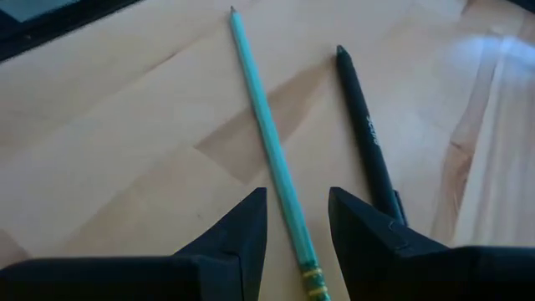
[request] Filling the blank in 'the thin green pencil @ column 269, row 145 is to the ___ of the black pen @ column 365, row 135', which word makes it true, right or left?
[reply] Left
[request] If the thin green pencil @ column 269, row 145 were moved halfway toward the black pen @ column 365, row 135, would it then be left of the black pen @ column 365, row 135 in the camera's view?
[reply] Yes
